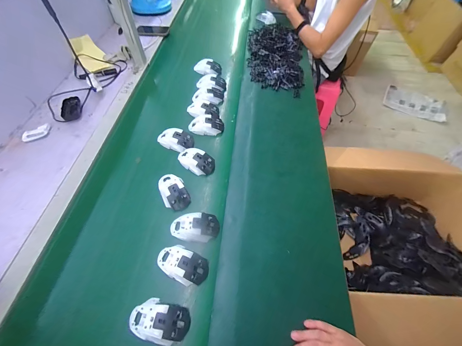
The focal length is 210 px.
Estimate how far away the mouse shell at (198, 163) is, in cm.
60.7
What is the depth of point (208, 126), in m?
0.658
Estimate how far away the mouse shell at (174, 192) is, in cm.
55.8
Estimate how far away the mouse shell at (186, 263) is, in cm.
46.3
